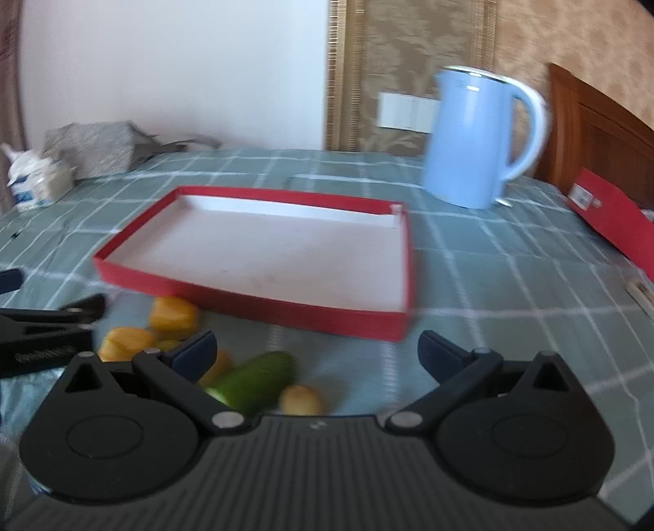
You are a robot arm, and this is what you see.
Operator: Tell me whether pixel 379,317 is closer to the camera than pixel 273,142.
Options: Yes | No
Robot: Yes
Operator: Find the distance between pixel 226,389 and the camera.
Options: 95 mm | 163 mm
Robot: 163 mm
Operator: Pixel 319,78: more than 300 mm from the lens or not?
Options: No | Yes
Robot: Yes
